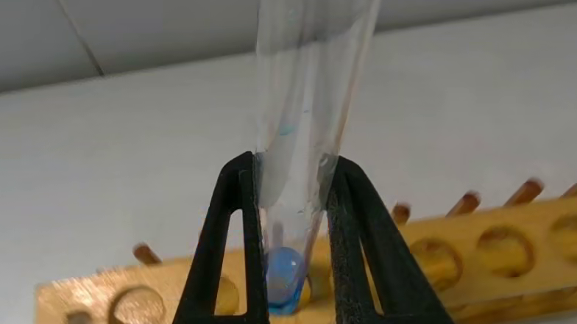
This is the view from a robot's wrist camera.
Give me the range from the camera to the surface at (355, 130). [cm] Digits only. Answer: 33
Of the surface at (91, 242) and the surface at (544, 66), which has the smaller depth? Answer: surface at (91, 242)
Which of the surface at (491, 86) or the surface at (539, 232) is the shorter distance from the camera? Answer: surface at (539, 232)
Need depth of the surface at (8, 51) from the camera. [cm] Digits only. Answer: 34
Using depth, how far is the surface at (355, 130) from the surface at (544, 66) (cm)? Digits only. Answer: 15
